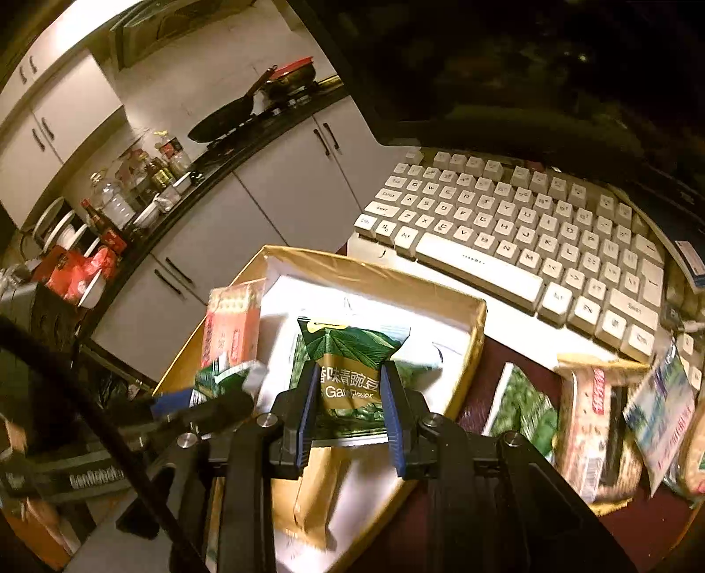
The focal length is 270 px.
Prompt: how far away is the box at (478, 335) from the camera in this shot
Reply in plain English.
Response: Around 5 inches.

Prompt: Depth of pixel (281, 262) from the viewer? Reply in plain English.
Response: Maybe 11 inches.

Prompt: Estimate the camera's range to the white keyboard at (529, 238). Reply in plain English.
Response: That's 6 inches.

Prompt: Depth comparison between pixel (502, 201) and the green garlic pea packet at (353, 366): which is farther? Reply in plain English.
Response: Pixel (502, 201) lies farther out.

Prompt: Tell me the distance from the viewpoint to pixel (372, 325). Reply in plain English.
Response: Depth: 4 inches.

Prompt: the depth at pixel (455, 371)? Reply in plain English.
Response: About 6 inches.

